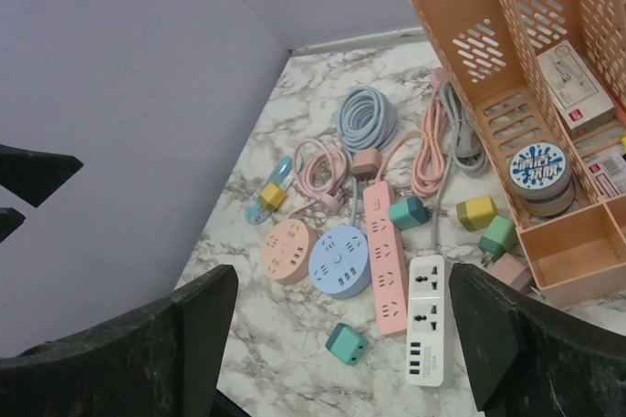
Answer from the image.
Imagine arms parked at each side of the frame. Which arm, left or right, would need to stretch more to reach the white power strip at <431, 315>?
left
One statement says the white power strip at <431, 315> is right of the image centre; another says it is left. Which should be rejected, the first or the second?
the second
